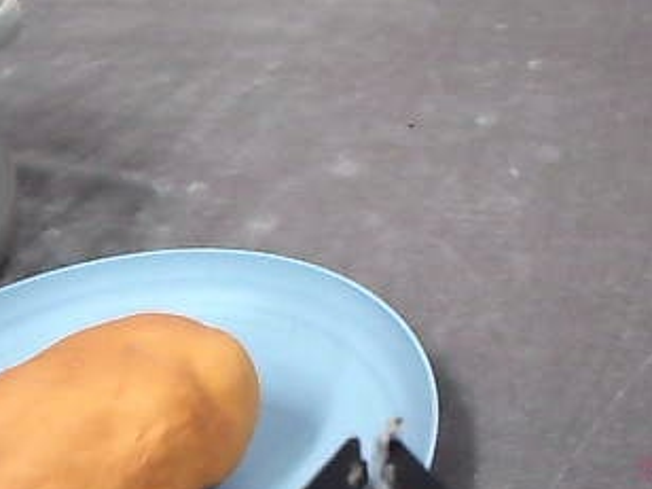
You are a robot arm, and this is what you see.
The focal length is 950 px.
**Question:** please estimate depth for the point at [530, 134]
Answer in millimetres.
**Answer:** 492

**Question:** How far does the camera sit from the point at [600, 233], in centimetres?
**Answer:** 40

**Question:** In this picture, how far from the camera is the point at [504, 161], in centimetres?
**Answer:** 47

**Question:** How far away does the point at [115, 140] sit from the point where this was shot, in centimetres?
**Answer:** 54

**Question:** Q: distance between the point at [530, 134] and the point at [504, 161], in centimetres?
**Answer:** 3

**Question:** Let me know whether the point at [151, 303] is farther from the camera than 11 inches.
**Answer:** Yes.

